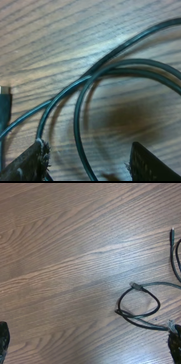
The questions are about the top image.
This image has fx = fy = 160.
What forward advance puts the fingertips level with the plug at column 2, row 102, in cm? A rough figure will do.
~5 centimetres
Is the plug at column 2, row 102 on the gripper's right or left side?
left
